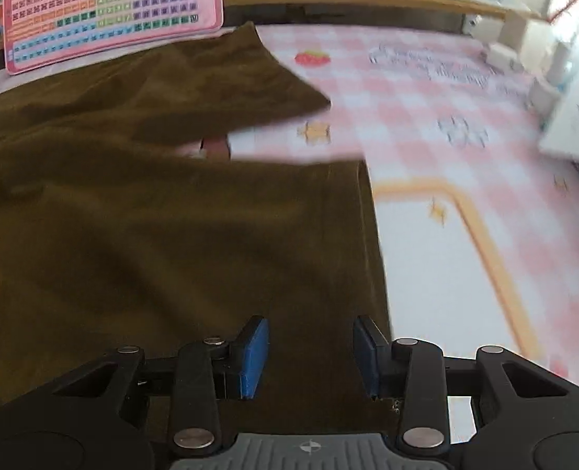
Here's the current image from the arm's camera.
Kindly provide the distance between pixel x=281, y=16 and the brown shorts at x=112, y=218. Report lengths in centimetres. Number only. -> 41.1
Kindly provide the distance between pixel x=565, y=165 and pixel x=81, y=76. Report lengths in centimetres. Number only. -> 47.3
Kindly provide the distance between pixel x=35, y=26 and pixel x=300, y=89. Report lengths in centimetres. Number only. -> 39.2
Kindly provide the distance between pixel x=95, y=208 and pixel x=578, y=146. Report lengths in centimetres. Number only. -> 34.6
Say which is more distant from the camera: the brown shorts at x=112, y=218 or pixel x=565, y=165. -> pixel x=565, y=165
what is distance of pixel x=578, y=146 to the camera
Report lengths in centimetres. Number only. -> 23.8
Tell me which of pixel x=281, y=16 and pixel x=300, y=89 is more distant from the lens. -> pixel x=281, y=16
